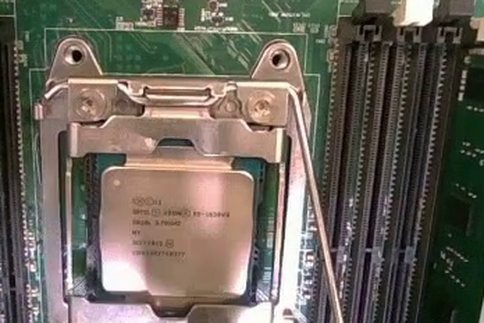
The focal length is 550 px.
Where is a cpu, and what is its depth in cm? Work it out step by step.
Pixel: (174, 228)
Edges: (97, 226), (252, 235)
Apparent size = √((252 − 97)² + (235 − 226)²) = 155 px
Actual size ≈ 4.5 cm
Distance = focal length × actual size ÷ apparent size = 550 × 4.5 ÷ 155 = 16.0 cm
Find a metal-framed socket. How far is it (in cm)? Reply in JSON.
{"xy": [171, 107], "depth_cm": 14.7}
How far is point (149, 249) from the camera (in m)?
0.159
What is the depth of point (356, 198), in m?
0.160
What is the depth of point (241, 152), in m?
0.151
